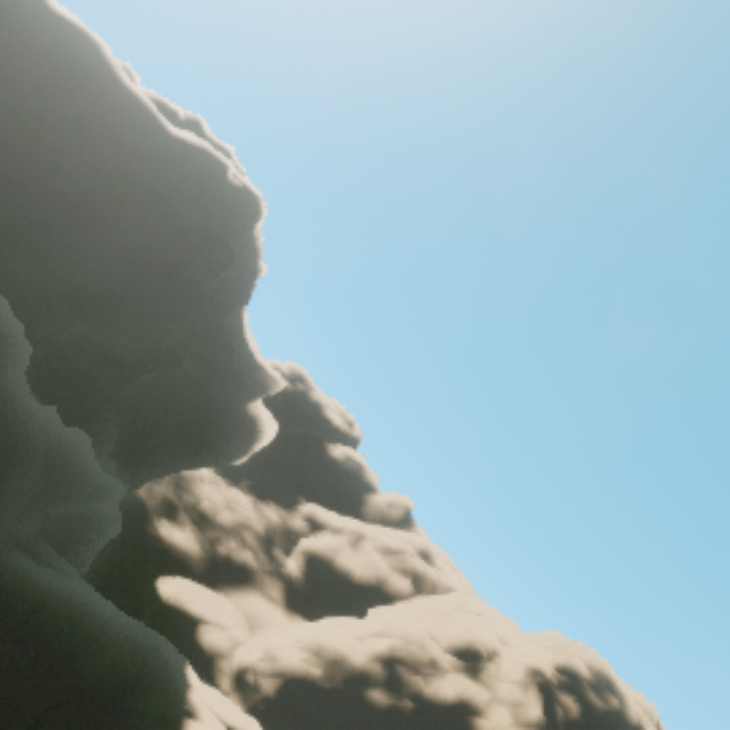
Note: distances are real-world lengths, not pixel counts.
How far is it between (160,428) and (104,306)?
14.8 m

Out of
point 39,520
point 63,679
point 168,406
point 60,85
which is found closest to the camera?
point 63,679

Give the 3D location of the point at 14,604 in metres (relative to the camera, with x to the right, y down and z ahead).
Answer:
(-12.94, 8.79, 31.03)

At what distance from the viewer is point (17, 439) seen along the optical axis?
31.4m

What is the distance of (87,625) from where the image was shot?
104 feet

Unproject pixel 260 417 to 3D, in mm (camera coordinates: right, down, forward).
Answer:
(-8529, 4237, 68609)

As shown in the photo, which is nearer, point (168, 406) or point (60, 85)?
point (60, 85)

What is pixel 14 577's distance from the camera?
3138 cm

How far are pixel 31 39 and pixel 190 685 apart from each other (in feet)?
116

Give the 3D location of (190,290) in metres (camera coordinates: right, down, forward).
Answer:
(-11.17, -4.66, 54.13)

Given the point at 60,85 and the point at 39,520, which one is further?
the point at 60,85

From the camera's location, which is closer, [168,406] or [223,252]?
[223,252]

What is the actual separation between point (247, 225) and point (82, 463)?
2513cm

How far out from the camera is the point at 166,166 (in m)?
51.3

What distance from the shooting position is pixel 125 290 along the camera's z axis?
51.5 meters

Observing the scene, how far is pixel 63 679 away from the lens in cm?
3128

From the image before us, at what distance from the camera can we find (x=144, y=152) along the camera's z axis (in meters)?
50.6

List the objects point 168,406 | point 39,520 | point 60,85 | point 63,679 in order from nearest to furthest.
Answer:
point 63,679 < point 39,520 < point 60,85 < point 168,406

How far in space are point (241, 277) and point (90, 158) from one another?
15118mm

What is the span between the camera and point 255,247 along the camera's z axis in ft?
196

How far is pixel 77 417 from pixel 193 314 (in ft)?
34.6

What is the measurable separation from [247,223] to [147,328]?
9809 mm

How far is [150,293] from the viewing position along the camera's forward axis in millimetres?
52148
